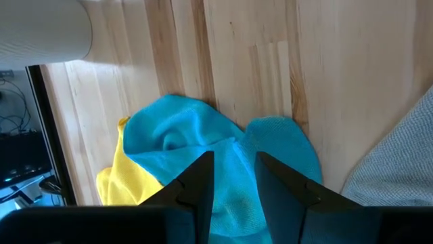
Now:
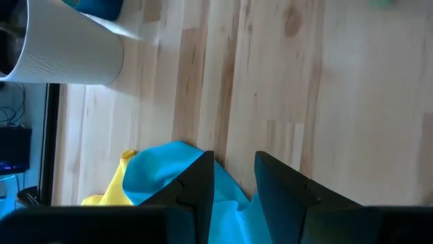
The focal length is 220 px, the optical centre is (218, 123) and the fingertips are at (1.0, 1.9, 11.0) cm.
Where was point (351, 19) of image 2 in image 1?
out of view
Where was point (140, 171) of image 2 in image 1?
[138, 133]
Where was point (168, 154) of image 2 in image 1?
[160, 111]
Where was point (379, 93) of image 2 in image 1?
out of view
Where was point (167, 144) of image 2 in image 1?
[157, 101]
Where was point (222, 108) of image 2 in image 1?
[201, 47]
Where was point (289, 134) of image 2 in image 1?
[274, 55]
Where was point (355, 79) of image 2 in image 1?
out of view
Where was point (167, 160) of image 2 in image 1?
[161, 117]
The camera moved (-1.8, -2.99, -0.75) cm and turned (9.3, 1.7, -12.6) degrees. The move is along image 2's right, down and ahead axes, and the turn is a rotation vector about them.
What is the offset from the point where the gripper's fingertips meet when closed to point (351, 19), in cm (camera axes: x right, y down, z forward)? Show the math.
Match in image 1: out of view, so can't triangulate
Depth by eye: about 21.1 cm
Right of the camera: about 13.0 cm
Down from the camera: about -10.1 cm
From the fingertips = (right, down, depth) - fingertips = (13.0, -10.1, 21.1) - (1.0, 1.9, 11.0) = (12.0, -12.0, 10.1) cm
Between the fingers? no
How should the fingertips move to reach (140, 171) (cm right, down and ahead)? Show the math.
Match in image 1: (138, 133)
Lens distortion: small
With the camera's turn undone = (138, 133) rotated by (-9.3, -1.7, 12.6) degrees = (125, 150)
Parallax in y = 150 - 171 = -21 px
Pixels from centre = 150 - 123 = 27 px
Depth = (focal length * move down - pixels from centre * move ahead) / parallax = (220 * (-2.99) - 27 * (-0.75)) / (-21) = (-657.8 - (-20.25)) / (-21) = -637.55 / (-21) = 30.4 cm
Right of the camera = (x - centre x) * depth / focal length = (140 - 218) * 30.4 / 220 = -10.8 cm
Down from the camera = (y - centre y) * depth / focal length = (171 - 123) * 30.4 / 220 = 6.6 cm
From the fingertips = (right, down, depth) - fingertips = (-10.8, 6.6, 30.4) - (1.0, 1.9, 11.0) = (-11.8, 4.7, 19.4) cm
Between the fingers? no
